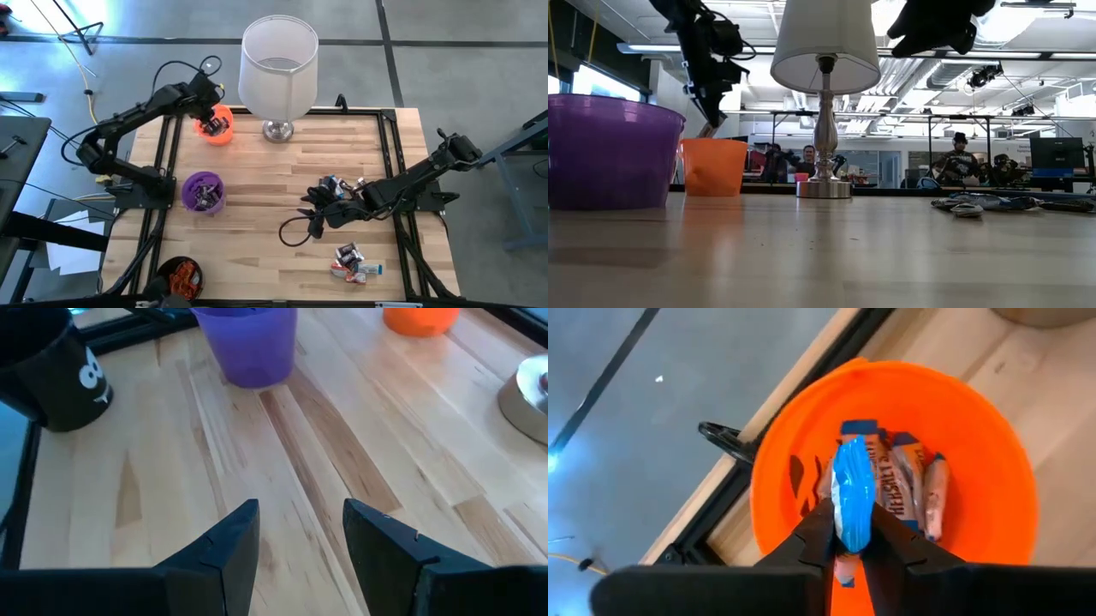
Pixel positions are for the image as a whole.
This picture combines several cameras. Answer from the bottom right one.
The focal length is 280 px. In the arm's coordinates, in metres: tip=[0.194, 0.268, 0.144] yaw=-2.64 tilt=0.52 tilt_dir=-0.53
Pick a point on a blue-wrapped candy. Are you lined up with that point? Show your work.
Blue-wrapped candy: pixel (854, 498)
Going straight down, the gripper lands at: (881, 499)
Error right in the picture ≈ 0.007 m (as if seen from straight overhead; perspective puts the point's pixel left of the landing spot)
Error up in the picture ≈ 0.006 m
Picture right, in the arm's axes = (cos(yaw), sin(yaw)) = (cos(-2.64), sin(-2.64)) = (-0.877, -0.481)
Picture up, in the arm's axes = (-sin(yaw), cos(yaw)) = (0.481, -0.877)
Move = error right × picture right + error up × picture up = 0.007 × (-0.877, -0.481) + 0.006 × (0.481, -0.877) = (-0.003, -0.009) m
Target = tip + move = (0.194, 0.268) + (-0.003, -0.009) = (0.191, 0.259) m
Distance to move = √((-0.003)² + (-0.009)²) = 0.009 m
Lined up (within 0.02 m)? 0.009 < 0.02, so yes
